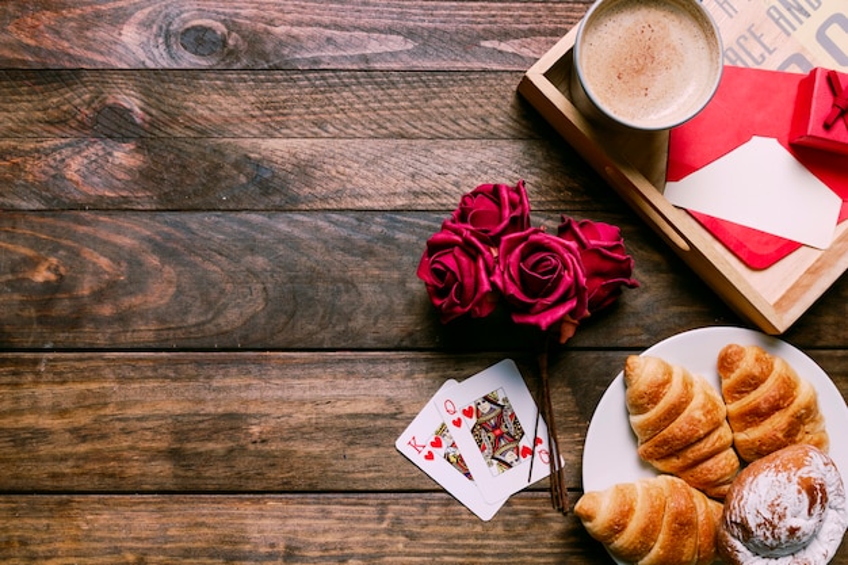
**Please compute the straight-line distance between the red rose at pixel 542,279 and the rose stem at pixel 553,441.**
0.134 meters

**The playing card at pixel 443,458: more than 1.5 meters from the lens or not?**
No

**More than 2 meters between the camera and the baked pastry at pixel 680,424?**
No

**Please report the distance between the lens and the bouquet of red roses at pixel 526,275.**
0.783 meters

